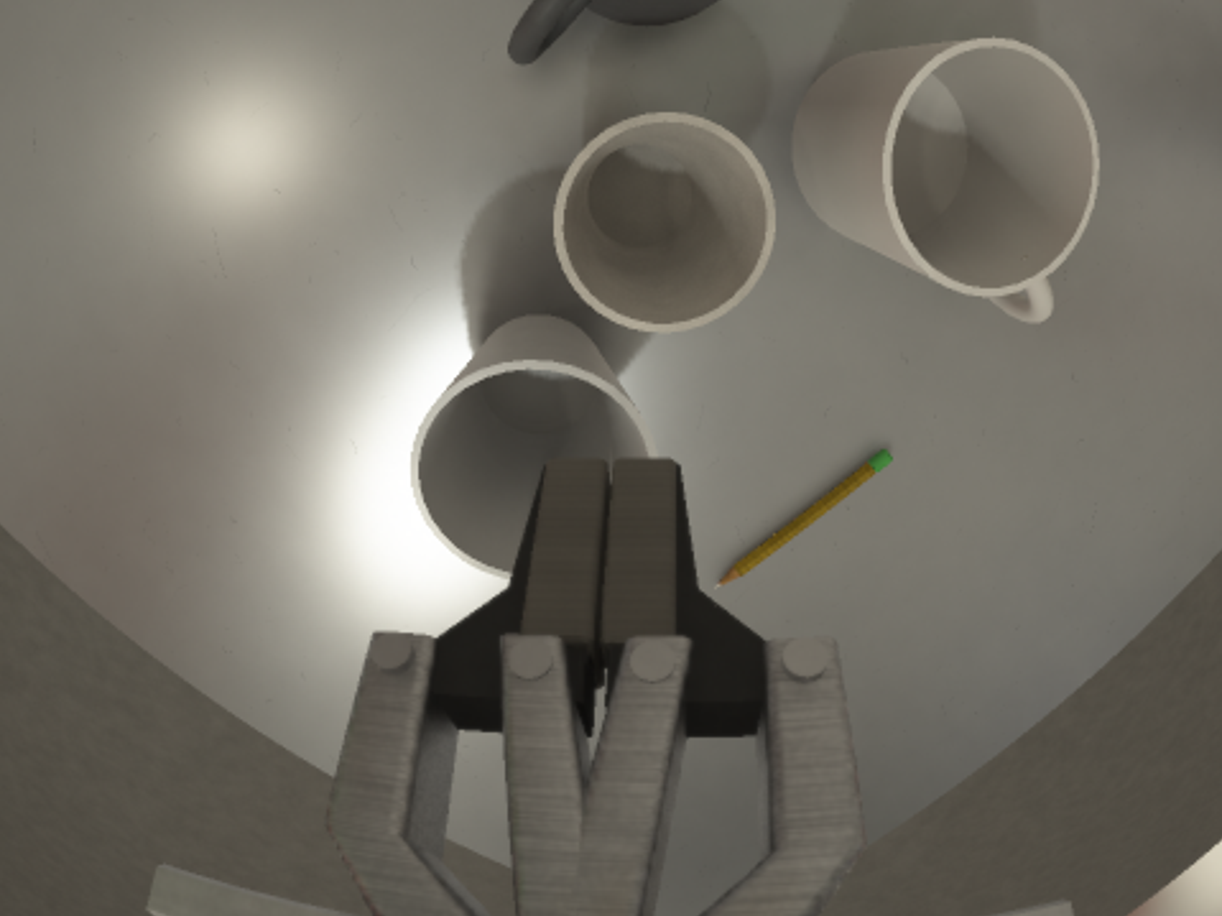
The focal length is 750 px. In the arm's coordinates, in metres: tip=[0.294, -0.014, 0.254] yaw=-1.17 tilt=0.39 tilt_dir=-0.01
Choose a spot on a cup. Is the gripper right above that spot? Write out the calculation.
Cup: at (664, 223)
Where the gripper would land: (578, 251)
Gap right in the picture ≈ 0.038 m
Gap up in the picture ≈ -0.001 m
Picture right, in the arm's axes = (cos(yaw), sin(yaw)) = (cos(-1.17), sin(-1.17)) = (0.390, -0.921)
Picture up, in the arm's axes = (-sin(yaw), cos(yaw)) = (0.921, 0.390)
Move = gap right × picture right + gap up × picture up = 0.038 × (0.390, -0.921) + (-0.001) × (0.921, 0.390) = (0.014, -0.035) m
Target = tip + move = (0.294, -0.014) + (0.014, -0.035) = (0.308, -0.049) m
Length of the move = √(0.014² + (-0.035)²) = 0.038 m
Lined up (within 0.02 m)? 0.038 ≥ 0.02, so no
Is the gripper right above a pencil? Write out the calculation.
Pencil: at (809, 516)
Where the gripper would land: (578, 251)
Gap right in the picture ≈ 0.108 m
Gap up in the picture ≈ -0.151 m
Picture right, in the arm's axes = (cos(yaw), sin(yaw)) = (cos(-1.17), sin(-1.17)) = (0.390, -0.921)
Picture up, in the arm's axes = (-sin(yaw), cos(yaw)) = (0.921, 0.390)
Move = gap right × picture right + gap up × picture up = 0.108 × (0.390, -0.921) + (-0.151) × (0.921, 0.390) = (-0.097, -0.158) m
Target = tip + move = (0.294, -0.014) + (-0.097, -0.158) = (0.197, -0.172) m
Length of the move = √((-0.097)² + (-0.158)²) = 0.185 m
Lined up (within 0.02 m)? 0.185 ≥ 0.02, so no
